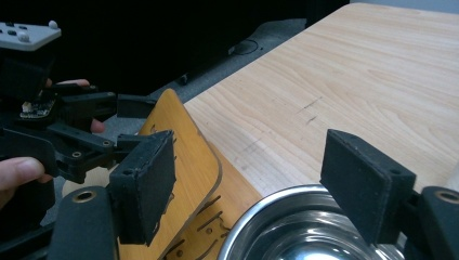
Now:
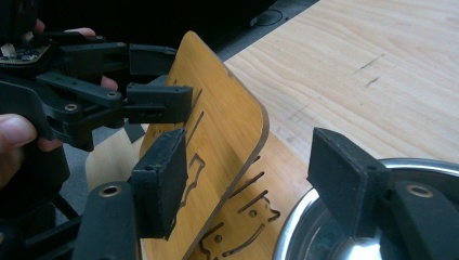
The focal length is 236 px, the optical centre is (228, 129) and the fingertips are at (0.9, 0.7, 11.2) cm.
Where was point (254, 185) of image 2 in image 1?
[212, 207]
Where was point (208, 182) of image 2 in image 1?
[175, 210]
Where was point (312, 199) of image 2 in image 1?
[254, 211]
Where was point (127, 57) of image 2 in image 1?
[115, 105]
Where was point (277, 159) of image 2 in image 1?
[232, 185]
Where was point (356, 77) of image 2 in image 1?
[300, 115]
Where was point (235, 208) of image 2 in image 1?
[195, 227]
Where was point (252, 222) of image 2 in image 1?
[208, 238]
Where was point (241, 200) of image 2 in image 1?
[201, 220]
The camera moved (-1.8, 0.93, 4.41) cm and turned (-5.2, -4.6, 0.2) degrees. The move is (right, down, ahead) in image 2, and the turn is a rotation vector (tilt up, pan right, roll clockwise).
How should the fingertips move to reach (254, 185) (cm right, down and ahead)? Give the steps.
In image 1: (212, 207)
Lens distortion: small
Without the rotation = (212, 207) rotated by (5.2, 4.6, -0.2) degrees = (231, 184)
Shift in x = 231 − 254 = -23 px
Pixels from centre = 231 − 228 = 3 px
Depth = (focal length × move right − pixels from centre × move ahead) ÷ shift = (236 × (-1.8) − 3 × 4.41) ÷ (-23) = (-424.8 − 13.23) ÷ (-23) = -438.03 ÷ (-23) = 19.0 cm
Right of the camera = (x − centre x) × depth ÷ focal length = (254 − 228) × 19.0 ÷ 236 = 2.1 cm
Down from the camera = (y − centre y) × depth ÷ focal length = (185 − 129) × 19.0 ÷ 236 = 4.5 cm
Offset = (right, down, depth) − fingertips = (2.1, 4.5, 19.0) − (0.9, 0.7, 11.2) = (1.2, 3.8, 7.8) cm
Would closing now pinch that exact spot? no
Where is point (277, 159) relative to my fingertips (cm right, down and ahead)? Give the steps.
In image 1: (232, 185)
Lens distortion: small
Without the rotation = (232, 185) rotated by (5.2, 4.6, -0.2) degrees = (251, 163)
Shift in x = 251 − 277 = -26 px
Pixels from centre = 251 − 228 = 23 px
Depth = (focal length × move right − pixels from centre × move ahead) ÷ shift = (236 × (-1.8) − 23 × 4.41) ÷ (-26) = (-424.8 − 101.43) ÷ (-26) = -526.23 ÷ (-26) = 20.2 cm
Right of the camera = (x − centre x) × depth ÷ focal length = (277 − 228) × 20.2 ÷ 236 = 4.2 cm
Down from the camera = (y − centre y) × depth ÷ focal length = (159 − 129) × 20.2 ÷ 236 = 2.6 cm
Offset = (right, down, depth) − fingertips = (4.2, 2.6, 20.2) − (0.9, 0.7, 11.2) = (3.3, 1.9, 9.0) cm
Would closing now pinch that exact spot? no
